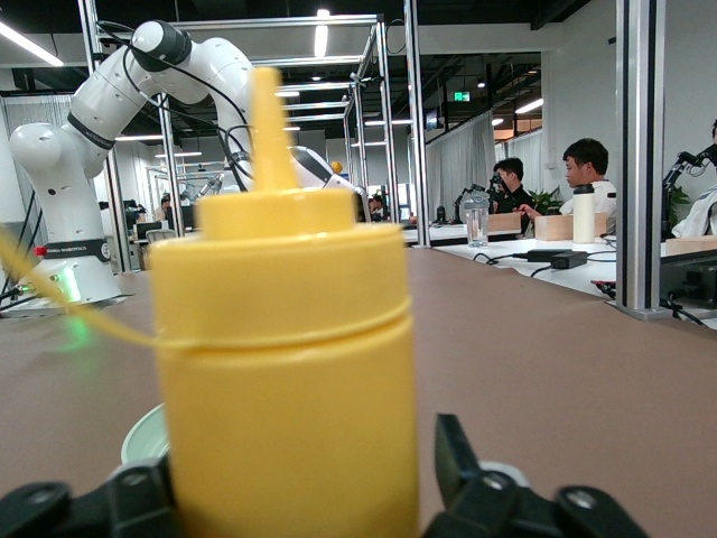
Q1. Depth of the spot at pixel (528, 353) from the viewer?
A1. 476 millimetres.

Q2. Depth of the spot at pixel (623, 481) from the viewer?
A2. 253 millimetres.

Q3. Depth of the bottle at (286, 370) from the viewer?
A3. 79 millimetres.

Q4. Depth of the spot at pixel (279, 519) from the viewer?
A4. 84 millimetres.

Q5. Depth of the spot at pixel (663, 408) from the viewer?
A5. 334 millimetres.

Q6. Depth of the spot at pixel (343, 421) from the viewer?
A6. 85 millimetres.

